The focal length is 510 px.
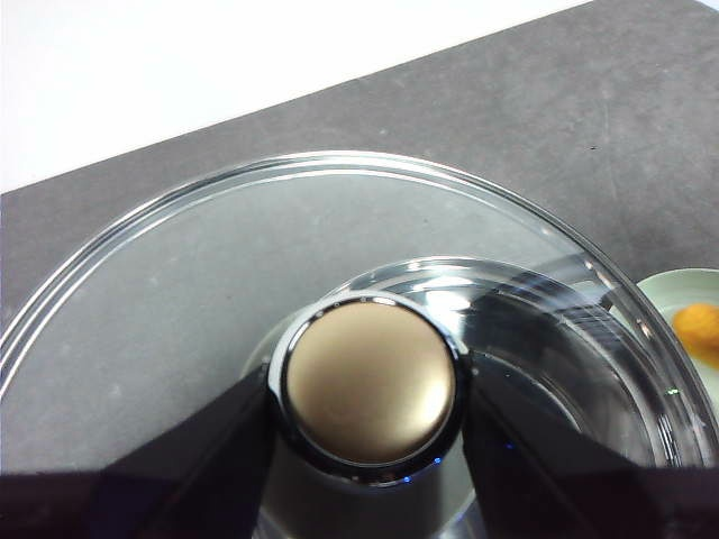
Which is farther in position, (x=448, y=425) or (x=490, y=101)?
(x=490, y=101)

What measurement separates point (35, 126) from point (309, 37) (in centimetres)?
35.2

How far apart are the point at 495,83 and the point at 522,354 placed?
65.8 centimetres

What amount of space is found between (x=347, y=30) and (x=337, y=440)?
27.65 inches

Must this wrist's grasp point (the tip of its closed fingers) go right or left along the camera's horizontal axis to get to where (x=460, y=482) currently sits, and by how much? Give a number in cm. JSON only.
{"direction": "right", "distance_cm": 2.0}

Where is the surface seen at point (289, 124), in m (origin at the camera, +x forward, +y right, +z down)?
(0.713, -0.110, -0.204)

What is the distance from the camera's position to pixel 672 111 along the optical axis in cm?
66.5

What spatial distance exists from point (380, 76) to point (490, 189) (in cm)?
64.3

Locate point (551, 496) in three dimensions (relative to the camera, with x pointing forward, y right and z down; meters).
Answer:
(0.077, 0.027, 0.034)

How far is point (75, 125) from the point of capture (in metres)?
0.619

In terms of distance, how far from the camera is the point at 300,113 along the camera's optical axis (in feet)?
2.386

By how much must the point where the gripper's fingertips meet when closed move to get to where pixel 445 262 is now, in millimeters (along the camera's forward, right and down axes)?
(51, 26, -32)

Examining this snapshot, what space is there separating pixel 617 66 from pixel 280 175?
730 mm

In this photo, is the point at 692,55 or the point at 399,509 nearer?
the point at 399,509

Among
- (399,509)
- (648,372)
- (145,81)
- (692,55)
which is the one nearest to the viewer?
(399,509)

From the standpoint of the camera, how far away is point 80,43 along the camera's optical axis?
0.561m

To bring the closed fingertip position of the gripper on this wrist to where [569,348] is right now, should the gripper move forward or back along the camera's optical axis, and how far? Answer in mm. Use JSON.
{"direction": "forward", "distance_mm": 39}

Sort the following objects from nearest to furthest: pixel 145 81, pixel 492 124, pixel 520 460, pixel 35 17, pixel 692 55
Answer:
1. pixel 520 460
2. pixel 35 17
3. pixel 145 81
4. pixel 492 124
5. pixel 692 55

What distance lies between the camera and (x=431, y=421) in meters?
0.101

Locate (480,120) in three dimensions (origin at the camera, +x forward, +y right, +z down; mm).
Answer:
(686, 151, -201)

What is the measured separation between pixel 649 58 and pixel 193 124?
2.158ft

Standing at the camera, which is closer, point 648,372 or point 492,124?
point 648,372

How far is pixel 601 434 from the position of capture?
0.154m

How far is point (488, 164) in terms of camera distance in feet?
2.063

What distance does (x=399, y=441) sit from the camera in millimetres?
98

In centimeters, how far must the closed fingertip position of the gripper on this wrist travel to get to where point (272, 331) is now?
7.0

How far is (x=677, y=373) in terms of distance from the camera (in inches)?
6.03
